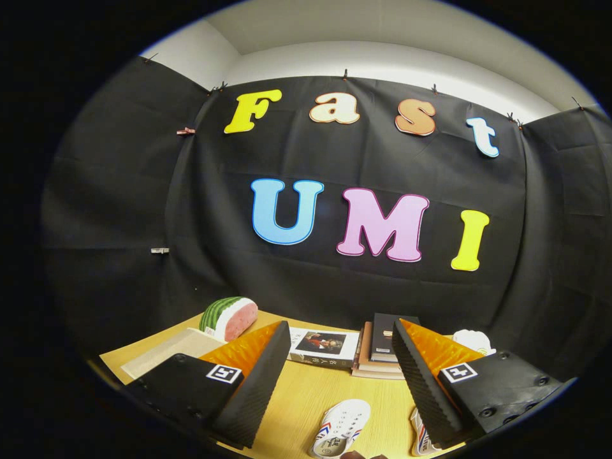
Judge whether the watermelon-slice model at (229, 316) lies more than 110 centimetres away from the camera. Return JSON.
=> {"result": false}
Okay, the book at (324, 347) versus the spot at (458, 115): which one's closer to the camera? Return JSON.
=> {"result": "book at (324, 347)"}
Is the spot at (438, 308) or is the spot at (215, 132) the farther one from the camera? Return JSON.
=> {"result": "spot at (215, 132)"}
